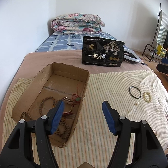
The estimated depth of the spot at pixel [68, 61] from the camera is 43.0 centimetres.
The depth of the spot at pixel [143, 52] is 151.2 centimetres.
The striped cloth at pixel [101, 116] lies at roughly 23.5 centimetres from the camera.
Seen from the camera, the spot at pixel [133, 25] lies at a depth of 120.0 centimetres.
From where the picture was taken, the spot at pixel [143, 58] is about 144.3 centimetres away.
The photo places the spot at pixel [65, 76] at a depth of 32.9 centimetres.
